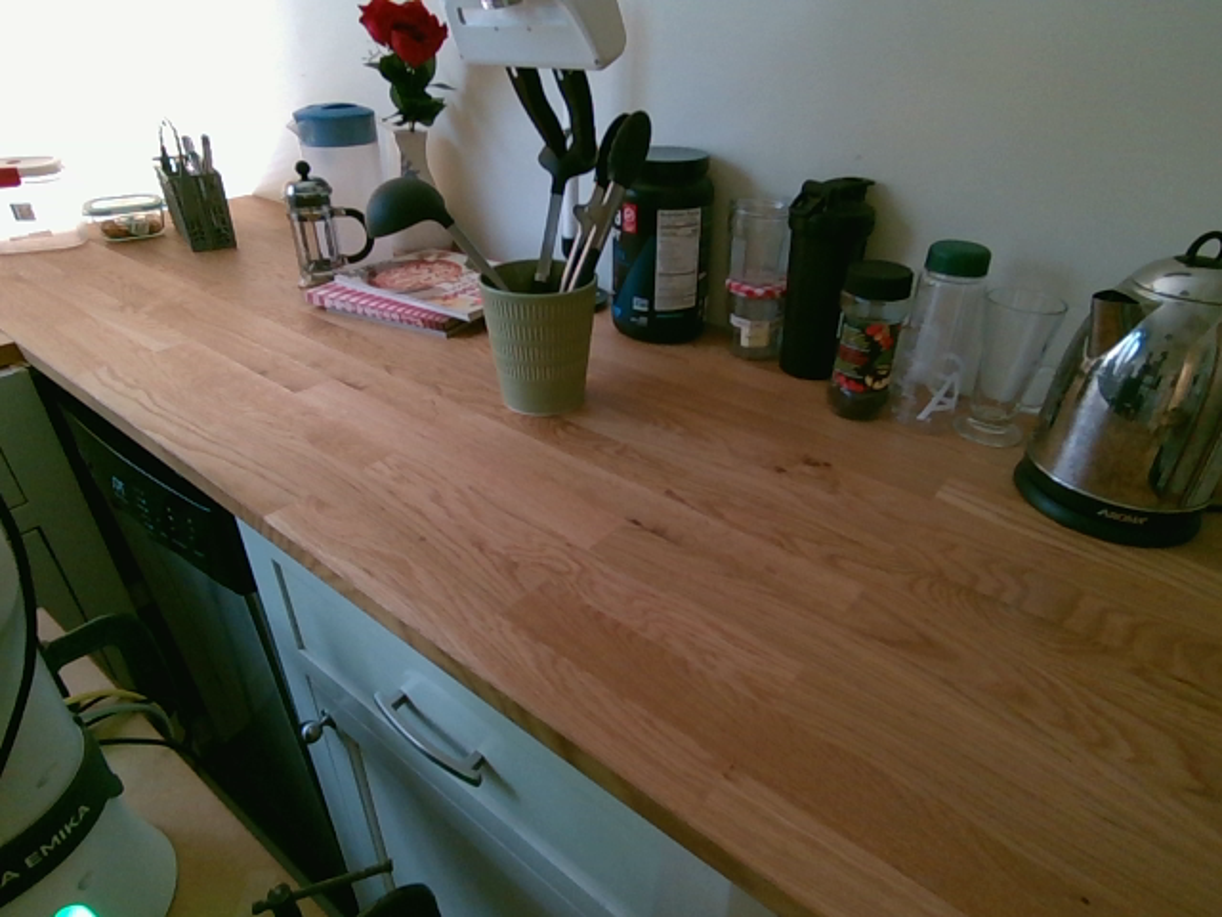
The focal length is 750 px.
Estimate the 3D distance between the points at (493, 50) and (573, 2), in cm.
13.9
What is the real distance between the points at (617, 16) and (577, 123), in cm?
11.5
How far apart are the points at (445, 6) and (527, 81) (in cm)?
9.9
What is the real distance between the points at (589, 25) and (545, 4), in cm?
5.0
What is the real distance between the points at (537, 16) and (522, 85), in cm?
9.0
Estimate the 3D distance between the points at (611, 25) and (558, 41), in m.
0.050
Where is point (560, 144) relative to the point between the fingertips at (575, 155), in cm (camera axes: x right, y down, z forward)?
-1.5, -1.0, -0.4
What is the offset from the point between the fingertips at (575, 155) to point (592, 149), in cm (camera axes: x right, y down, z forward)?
1.8, -0.1, -1.3
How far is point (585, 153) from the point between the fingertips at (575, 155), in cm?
2.2
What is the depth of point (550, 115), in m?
0.739
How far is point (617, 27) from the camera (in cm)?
62.0
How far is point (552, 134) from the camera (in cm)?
74.8
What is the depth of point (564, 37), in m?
0.629
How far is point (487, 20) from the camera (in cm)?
67.9
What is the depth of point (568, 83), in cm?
68.4
